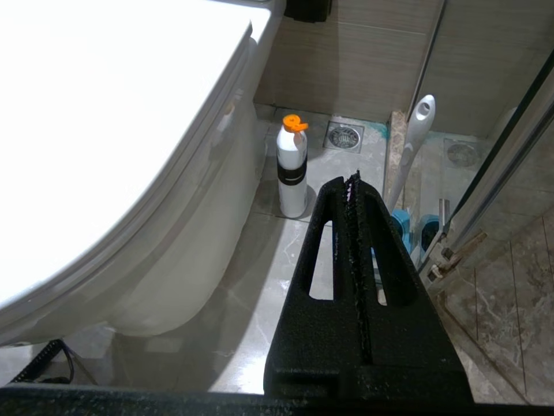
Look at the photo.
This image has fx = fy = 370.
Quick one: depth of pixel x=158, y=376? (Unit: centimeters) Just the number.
67.7
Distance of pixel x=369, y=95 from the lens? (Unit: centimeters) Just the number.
89.1
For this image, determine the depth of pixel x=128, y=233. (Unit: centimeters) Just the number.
36.1
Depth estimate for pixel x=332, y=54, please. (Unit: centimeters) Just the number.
82.8
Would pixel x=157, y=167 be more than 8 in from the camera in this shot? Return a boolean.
true
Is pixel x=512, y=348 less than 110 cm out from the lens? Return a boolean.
true
